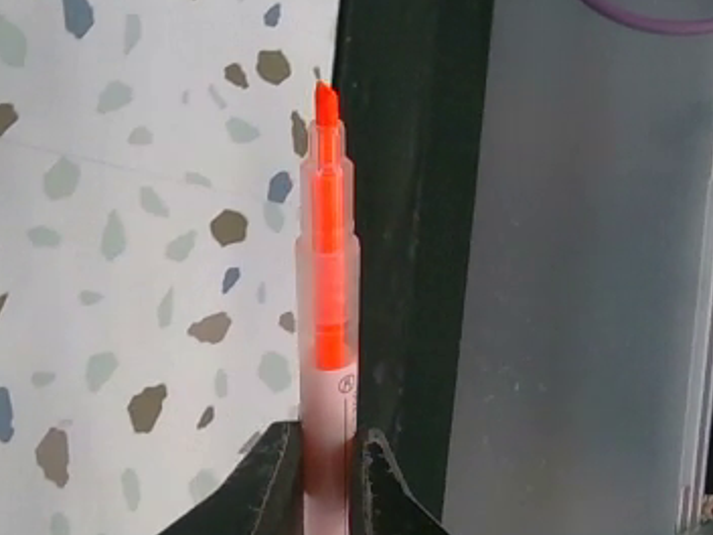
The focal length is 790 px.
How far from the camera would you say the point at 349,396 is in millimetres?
135

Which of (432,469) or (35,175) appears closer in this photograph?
(35,175)

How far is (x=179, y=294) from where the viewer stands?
30.2 centimetres

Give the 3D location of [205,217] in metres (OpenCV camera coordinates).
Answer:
(-0.059, -0.019, 0.311)

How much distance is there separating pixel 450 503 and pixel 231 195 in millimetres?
228

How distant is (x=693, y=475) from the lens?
77.2 centimetres

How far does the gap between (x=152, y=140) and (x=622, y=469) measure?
0.498 metres

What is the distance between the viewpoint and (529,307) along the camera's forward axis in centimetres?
50.0

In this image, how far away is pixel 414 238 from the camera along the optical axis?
402 millimetres

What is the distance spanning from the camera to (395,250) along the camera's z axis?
392 mm

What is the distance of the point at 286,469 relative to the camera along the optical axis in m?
0.119

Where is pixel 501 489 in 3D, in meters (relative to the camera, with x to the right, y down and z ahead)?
(0.091, 0.139, 0.487)

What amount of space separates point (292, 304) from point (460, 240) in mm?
126

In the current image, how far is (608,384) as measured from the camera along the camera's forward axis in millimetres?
604

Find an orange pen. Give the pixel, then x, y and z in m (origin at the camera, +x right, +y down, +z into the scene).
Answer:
(323,286), at (-0.005, 0.003, 0.123)

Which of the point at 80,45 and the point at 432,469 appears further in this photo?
the point at 432,469

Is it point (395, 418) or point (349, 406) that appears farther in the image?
point (395, 418)

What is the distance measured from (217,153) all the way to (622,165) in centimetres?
38.6
